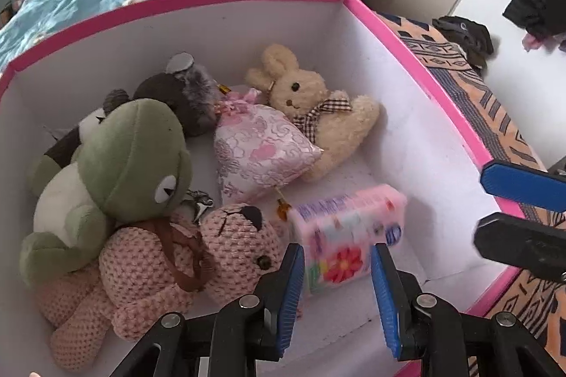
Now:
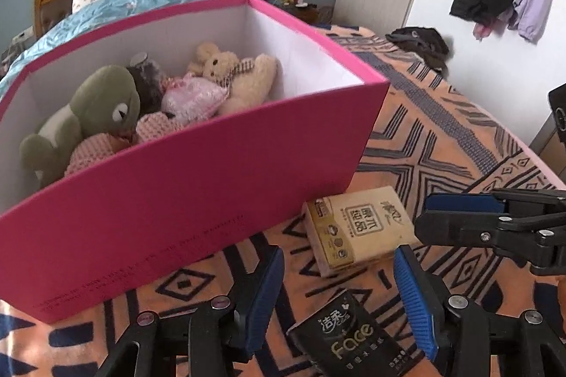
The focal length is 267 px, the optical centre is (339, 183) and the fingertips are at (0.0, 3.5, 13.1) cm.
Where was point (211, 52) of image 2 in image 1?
[285, 64]
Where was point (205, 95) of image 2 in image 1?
[288, 154]
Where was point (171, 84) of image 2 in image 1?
[228, 107]
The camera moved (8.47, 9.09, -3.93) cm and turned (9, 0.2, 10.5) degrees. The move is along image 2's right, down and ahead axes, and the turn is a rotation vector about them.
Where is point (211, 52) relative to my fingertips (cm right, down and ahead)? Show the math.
Same point in image 1: (285, 64)
Lens distortion: too large to triangulate
Estimated depth ~ 24.6 cm
Right of the camera ~ -14.2 cm
Down from the camera ~ -14.6 cm
From the fingertips = (right, down, depth) - fingertips = (-14.2, -14.6, 24.6) - (0.0, 3.5, 13.1) = (-14.2, -18.1, 11.5) cm
Would closing now pinch that exact spot? no
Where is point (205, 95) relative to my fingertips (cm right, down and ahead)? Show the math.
Same point in image 1: (288, 154)
Lens distortion: too large to triangulate
Estimated depth ~ 20.2 cm
Right of the camera ~ -11.7 cm
Down from the camera ~ -7.7 cm
From the fingertips = (right, down, depth) - fingertips = (-11.7, -7.7, 20.2) - (0.0, 3.5, 13.1) = (-11.7, -11.2, 7.1) cm
Would closing now pinch that exact spot? no
